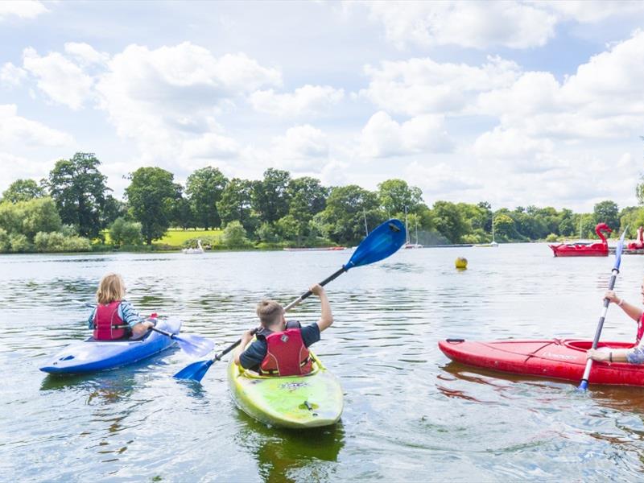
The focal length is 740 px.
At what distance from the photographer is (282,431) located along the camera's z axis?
582 cm

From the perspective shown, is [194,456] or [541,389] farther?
[541,389]

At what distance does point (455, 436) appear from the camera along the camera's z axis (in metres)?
5.60

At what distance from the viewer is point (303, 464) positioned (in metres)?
5.04

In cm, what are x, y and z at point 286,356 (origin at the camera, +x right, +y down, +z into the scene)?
(-29, 98, 635)

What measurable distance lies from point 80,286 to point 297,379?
64.0ft

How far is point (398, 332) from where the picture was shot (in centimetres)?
1138

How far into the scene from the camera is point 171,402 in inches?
271

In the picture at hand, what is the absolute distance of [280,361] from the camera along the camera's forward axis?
250 inches

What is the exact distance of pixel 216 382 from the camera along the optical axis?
25.3ft

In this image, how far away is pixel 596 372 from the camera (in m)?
7.08

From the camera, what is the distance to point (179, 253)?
237 feet

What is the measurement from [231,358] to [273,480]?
2.79 metres

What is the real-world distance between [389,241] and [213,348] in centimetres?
286

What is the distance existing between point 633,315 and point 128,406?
4889 mm

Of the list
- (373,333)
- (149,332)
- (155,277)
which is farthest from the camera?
(155,277)

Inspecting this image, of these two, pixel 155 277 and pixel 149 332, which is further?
pixel 155 277

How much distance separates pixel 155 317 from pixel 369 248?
320cm

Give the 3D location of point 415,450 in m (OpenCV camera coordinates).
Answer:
(0.67, 1.49, 5.29)

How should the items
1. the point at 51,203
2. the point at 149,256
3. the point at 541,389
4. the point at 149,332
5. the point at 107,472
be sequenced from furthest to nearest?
the point at 51,203, the point at 149,256, the point at 149,332, the point at 541,389, the point at 107,472

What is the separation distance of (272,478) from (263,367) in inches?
69.1

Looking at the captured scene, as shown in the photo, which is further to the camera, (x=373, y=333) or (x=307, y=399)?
(x=373, y=333)

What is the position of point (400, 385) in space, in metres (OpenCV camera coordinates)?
(0.79, 1.45, 7.42)
